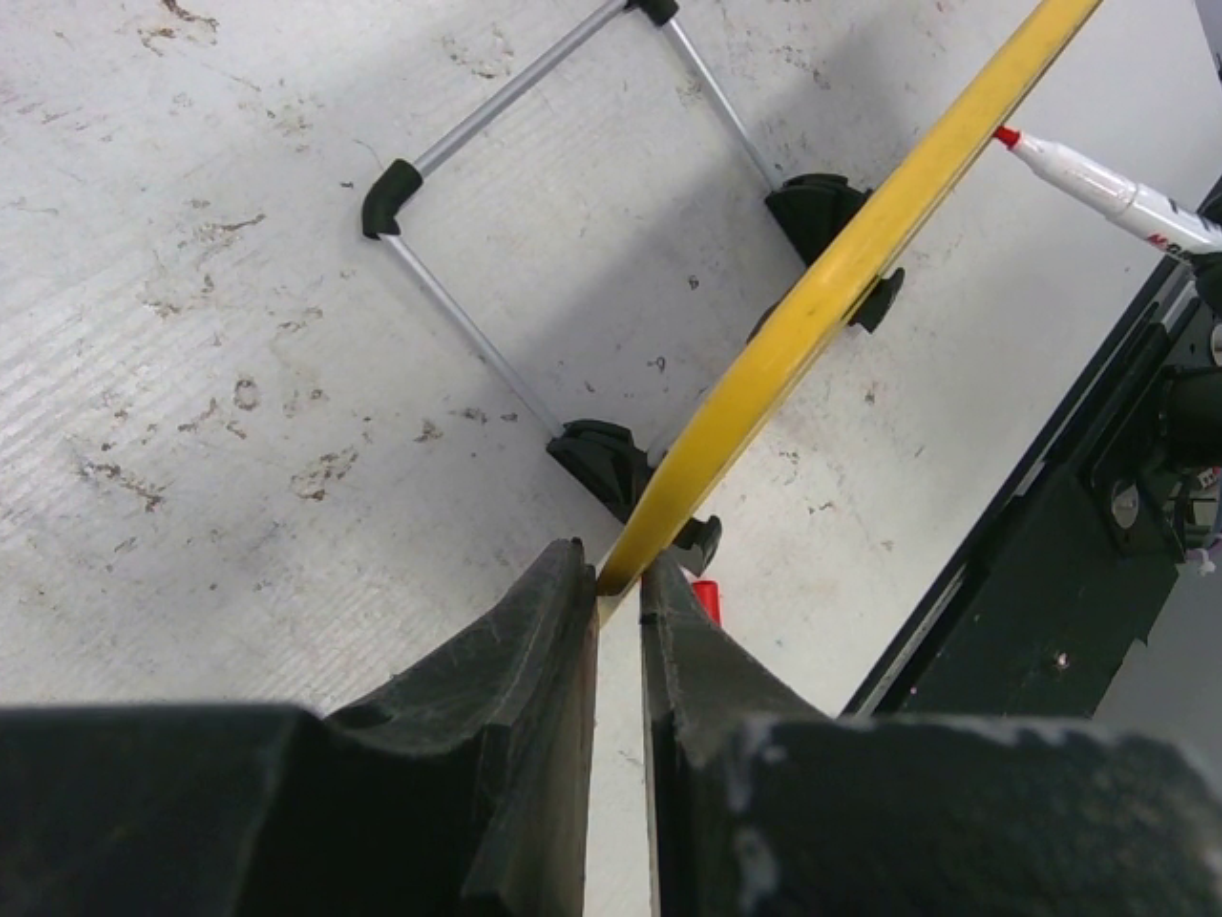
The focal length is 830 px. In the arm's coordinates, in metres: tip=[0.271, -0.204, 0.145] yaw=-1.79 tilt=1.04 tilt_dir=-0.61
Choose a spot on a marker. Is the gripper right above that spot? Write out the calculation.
Marker: at (1138, 209)
Spot straight below the gripper: (394, 533)
Error right in the picture ≈ 0.113 m
Error up in the picture ≈ 0.077 m
Picture right, in the arm's axes = (cos(yaw), sin(yaw)) = (cos(-1.79), sin(-1.79)) = (-0.217, -0.976)
Picture up, in the arm's axes = (-sin(yaw), cos(yaw)) = (0.976, -0.217)
Move = error right × picture right + error up × picture up = 0.113 × (-0.217, -0.976) + 0.077 × (0.976, -0.217) = (0.051, -0.127) m
Goal = tip + move = (0.271, -0.204) + (0.051, -0.127) = (0.322, -0.331) m
Distance to move = √(0.051² + (-0.127)²) = 0.137 m
Lined up (within 0.02 m)? 0.137 ≥ 0.02, so no
